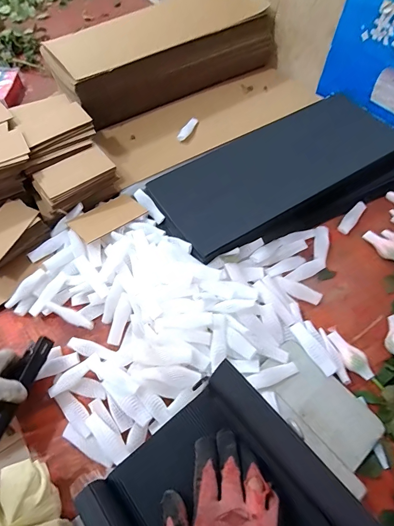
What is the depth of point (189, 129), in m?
0.783
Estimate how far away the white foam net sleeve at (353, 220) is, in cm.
66.7
